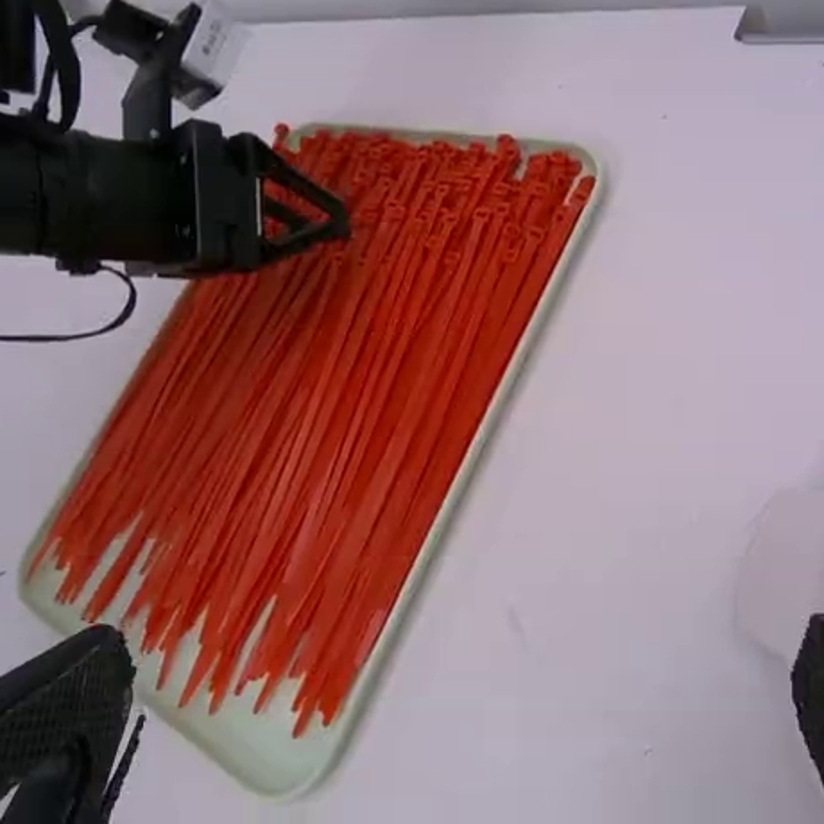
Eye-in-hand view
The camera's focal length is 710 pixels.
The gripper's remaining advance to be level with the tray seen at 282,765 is 14.6 centimetres.
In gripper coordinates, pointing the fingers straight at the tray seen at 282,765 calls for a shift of 8.4 centimetres left and 21.9 centimetres down.
